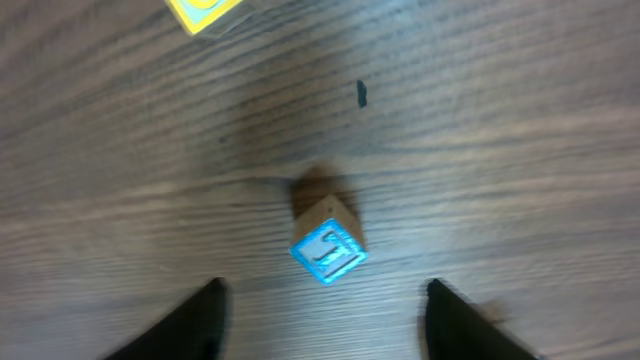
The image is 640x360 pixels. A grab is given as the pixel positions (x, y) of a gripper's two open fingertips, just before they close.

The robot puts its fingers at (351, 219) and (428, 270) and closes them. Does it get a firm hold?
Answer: No

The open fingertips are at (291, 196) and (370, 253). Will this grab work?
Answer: Yes

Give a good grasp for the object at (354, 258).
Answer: [[297, 187], [355, 269]]

